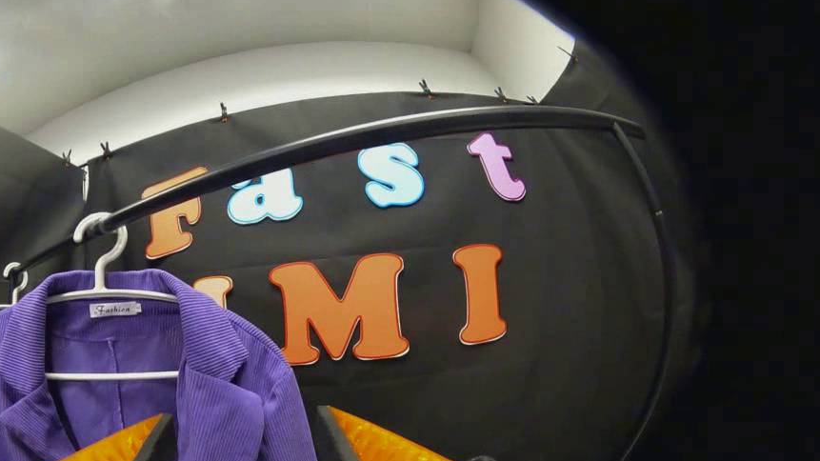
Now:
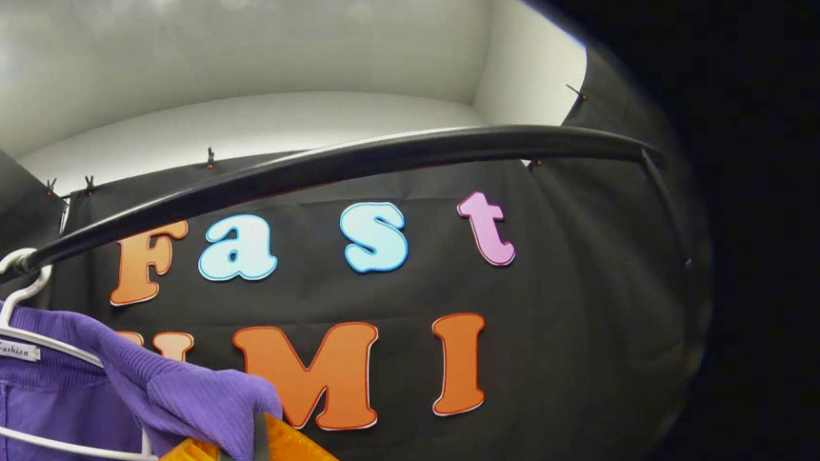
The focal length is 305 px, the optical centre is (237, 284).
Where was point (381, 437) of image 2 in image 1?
[414, 366]
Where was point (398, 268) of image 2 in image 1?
[417, 202]
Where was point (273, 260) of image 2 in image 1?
[299, 200]
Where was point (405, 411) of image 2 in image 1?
[434, 339]
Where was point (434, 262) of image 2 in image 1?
[450, 196]
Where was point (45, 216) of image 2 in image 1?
[66, 186]
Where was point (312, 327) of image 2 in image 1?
[342, 259]
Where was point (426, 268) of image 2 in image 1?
[442, 201]
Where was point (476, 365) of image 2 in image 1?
[497, 295]
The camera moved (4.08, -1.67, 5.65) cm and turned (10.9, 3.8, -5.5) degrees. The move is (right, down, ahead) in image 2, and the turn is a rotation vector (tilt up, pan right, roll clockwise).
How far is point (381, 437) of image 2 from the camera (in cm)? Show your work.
Match in image 1: (414, 366)
Lens distortion: too large to triangulate
Depth by eye ≈ 61.3 cm
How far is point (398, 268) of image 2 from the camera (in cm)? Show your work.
Match in image 1: (417, 202)
Lens distortion: too large to triangulate
Depth by eye ≈ 73.8 cm
